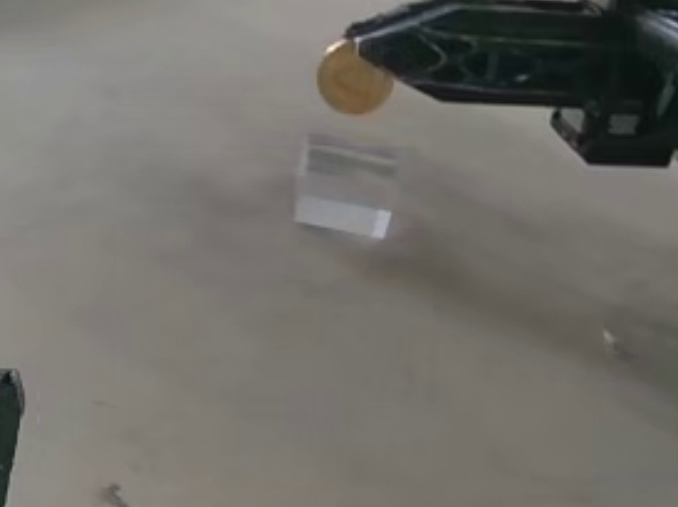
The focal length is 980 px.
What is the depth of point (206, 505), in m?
0.201
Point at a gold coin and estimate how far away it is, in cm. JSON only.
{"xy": [355, 85], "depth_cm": 31.0}
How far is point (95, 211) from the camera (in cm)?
29.0
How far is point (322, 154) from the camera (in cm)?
35.1
